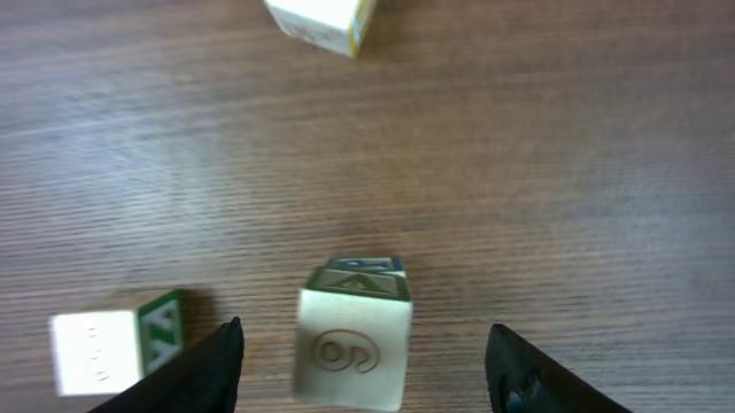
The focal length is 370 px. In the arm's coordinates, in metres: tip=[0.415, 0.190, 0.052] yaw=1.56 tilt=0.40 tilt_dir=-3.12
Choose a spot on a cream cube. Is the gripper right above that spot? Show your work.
Cream cube: pixel (356, 308)
Going straight down, the gripper lands at: (363, 342)
Error right in the image ≈ -0.001 m
Error up in the image ≈ 0.009 m
Image right, in the arm's axes = (cos(yaw), sin(yaw)) = (cos(1.56), sin(1.56)) = (0.011, 1.000)
Image up, in the arm's axes = (-sin(yaw), cos(yaw)) = (-1.000, 0.011)
Move = error right · image right + error up · image up = -0.001 · (0.011, 1.000) + 0.009 · (-1.000, 0.011) = (-0.009, -0.001) m
New position = tip + move = (0.415, 0.190) + (-0.009, -0.001) = (0.406, 0.189) m
Distance to move = √((-0.009)² + (-0.001)²) = 0.009 m
Lined up (within 0.02 m)? 0.009 < 0.02, so yes
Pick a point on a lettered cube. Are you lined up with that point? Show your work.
Lettered cube: pixel (116, 339)
Going straight down, the gripper lands at: (363, 342)
Error right in the image ≈ -0.087 m
Error up in the image ≈ -0.014 m
Image right, in the arm's axes = (cos(yaw), sin(yaw)) = (cos(1.56), sin(1.56)) = (0.011, 1.000)
Image up, in the arm's axes = (-sin(yaw), cos(yaw)) = (-1.000, 0.011)
Move = error right · image right + error up · image up = -0.087 · (0.011, 1.000) + (-0.014) · (-1.000, 0.011) = (0.013, -0.087) m
New position = tip + move = (0.415, 0.190) + (0.013, -0.087) = (0.428, 0.103) m
Distance to move = √(0.013² + (-0.087)²) = 0.088 m
Lined up (within 0.02 m)? 0.088 ≥ 0.02, so no
